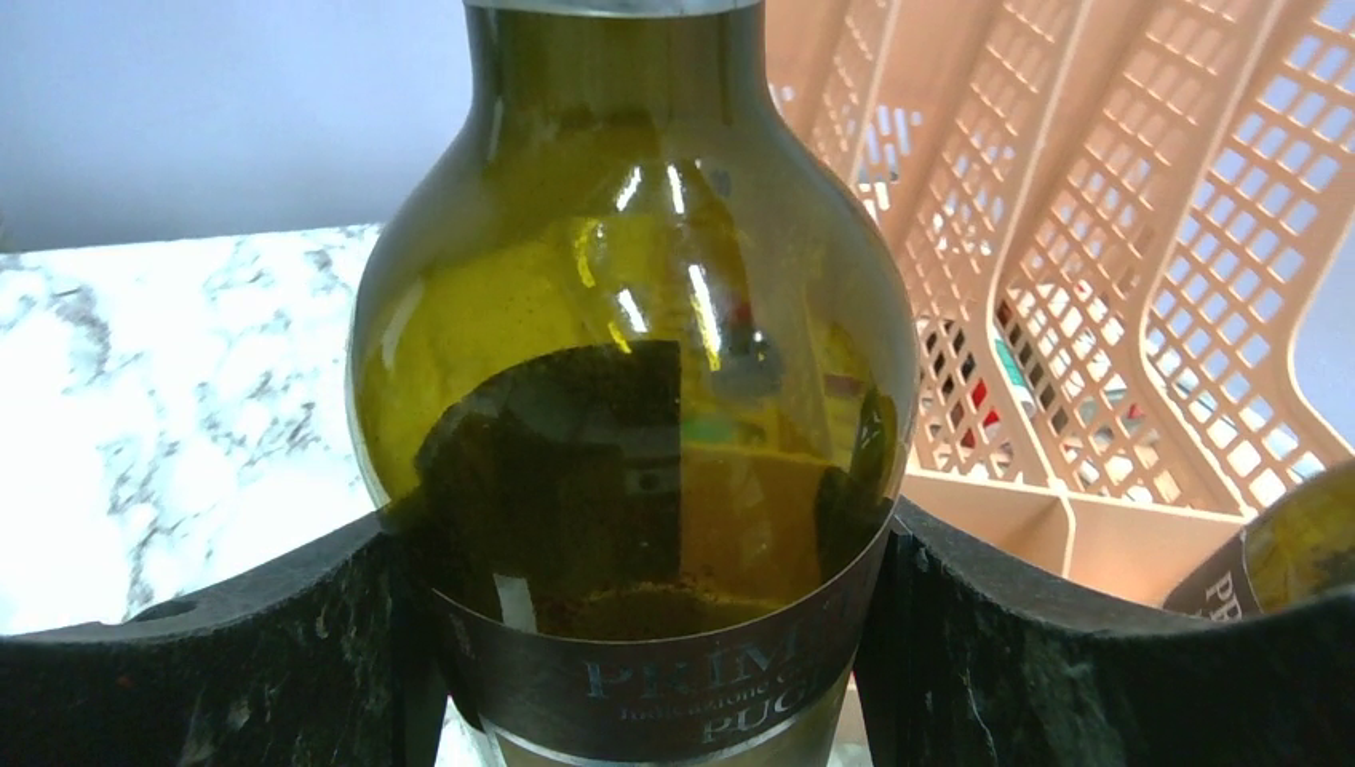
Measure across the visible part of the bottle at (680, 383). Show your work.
Physical span ~ 6.7 cm
Endpoints: (349, 383), (917, 383)
Span in pixels = 917 - 349 = 568 px
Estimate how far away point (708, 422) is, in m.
0.07
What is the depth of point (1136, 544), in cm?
27.2
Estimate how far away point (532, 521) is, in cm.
7.0
